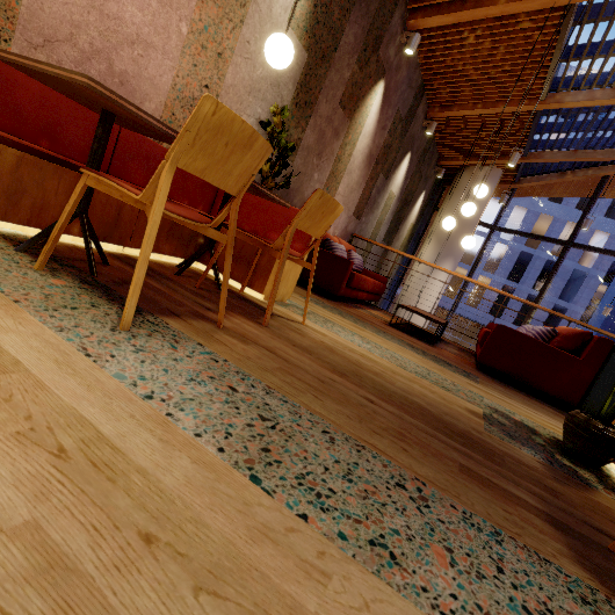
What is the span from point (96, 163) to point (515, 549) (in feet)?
7.23

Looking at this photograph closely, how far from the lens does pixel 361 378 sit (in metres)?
1.95

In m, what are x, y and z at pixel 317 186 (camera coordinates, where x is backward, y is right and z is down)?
(-5.48, 0.14, -1.75)

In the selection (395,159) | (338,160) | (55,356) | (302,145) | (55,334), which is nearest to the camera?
(55,356)

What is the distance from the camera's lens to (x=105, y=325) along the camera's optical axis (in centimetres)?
129

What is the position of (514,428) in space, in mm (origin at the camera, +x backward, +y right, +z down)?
(-2278, 1286, 757)

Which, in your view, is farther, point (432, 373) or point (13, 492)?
point (432, 373)

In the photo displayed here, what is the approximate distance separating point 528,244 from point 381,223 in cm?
3565

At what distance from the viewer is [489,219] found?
3885 centimetres

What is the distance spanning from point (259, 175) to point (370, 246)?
16.1 feet

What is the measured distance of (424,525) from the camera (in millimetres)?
912

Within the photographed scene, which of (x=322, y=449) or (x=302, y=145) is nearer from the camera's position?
(x=322, y=449)

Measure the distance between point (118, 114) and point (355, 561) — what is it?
1930 millimetres

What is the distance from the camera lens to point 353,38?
4.73 m

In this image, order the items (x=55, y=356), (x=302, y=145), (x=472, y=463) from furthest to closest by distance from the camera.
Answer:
(x=302, y=145) > (x=472, y=463) > (x=55, y=356)

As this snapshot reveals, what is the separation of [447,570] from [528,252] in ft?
116

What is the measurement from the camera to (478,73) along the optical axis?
22.5 feet

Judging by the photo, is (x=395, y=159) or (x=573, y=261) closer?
(x=395, y=159)

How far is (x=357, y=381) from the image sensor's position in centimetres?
189

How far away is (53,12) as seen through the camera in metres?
2.17

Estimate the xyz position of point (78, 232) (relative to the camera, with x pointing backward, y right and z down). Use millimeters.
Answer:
(-2244, -1374, -443)

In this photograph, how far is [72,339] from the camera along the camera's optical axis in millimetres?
1098

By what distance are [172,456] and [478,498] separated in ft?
3.20
